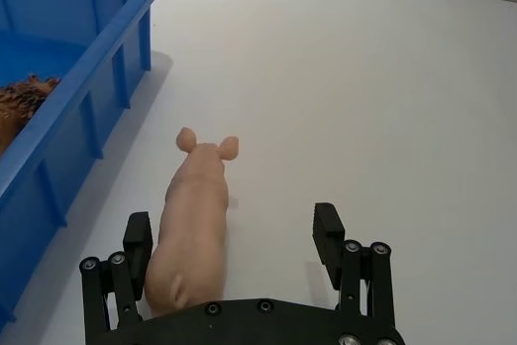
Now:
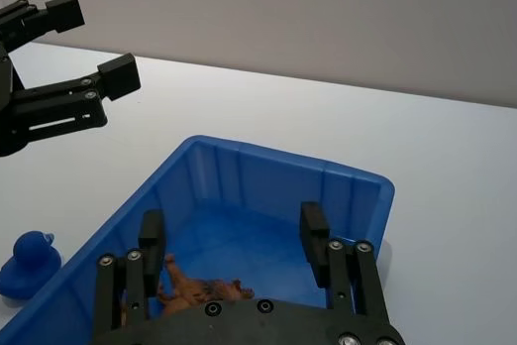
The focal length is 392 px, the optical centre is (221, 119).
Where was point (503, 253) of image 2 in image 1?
[271, 57]
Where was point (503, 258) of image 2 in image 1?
[271, 60]
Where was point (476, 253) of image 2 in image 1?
[250, 58]
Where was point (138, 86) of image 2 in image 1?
out of view
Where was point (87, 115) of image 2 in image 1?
moved
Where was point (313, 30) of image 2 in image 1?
out of view
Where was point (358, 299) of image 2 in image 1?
on the gripper
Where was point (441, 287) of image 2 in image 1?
[213, 84]
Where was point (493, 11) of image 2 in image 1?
out of view
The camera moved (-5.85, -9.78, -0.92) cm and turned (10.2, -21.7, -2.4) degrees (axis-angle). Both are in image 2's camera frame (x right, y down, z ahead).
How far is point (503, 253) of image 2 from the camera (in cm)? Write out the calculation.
Same point in image 1: (271, 57)
Lens distortion: small
Without the rotation = (271, 57) rotated by (-10.2, 21.7, 2.4) degrees = (438, 130)
Parallax in y = 130 - 253 = -123 px
Pixels from centre = 130 - 119 = 11 px
Depth = (focal length · move down - pixels from centre · move ahead) / parallax = (392 · (-9.78) - 11 · (-0.92)) / (-123) = (-3833.76 - (-10.12)) / (-123) = -3823.64 / (-123) = 31.1 cm
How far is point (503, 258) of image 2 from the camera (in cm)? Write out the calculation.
Same point in image 1: (271, 60)
Lens distortion: small
Without the rotation = (271, 60) rotated by (-10.2, 21.7, 2.4) degrees = (438, 134)
Parallax in y = 134 - 258 = -124 px
Pixels from centre = 134 - 119 = 15 px
Depth = (focal length · move down - pixels from centre · move ahead) / parallax = (392 · (-9.78) - 15 · (-0.92)) / (-124) = (-3833.76 - (-13.8)) / (-124) = -3819.96 / (-124) = 30.8 cm
